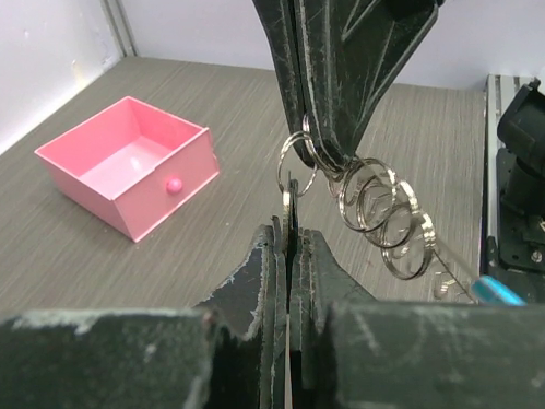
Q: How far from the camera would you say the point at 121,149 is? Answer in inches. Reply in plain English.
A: I'd estimate 25.4 in.
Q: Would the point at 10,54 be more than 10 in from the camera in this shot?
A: yes
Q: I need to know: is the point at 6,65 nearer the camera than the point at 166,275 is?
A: no
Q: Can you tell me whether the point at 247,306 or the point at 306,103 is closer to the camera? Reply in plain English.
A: The point at 247,306 is closer to the camera.
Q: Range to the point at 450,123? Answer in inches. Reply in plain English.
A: Roughly 24.3 in.
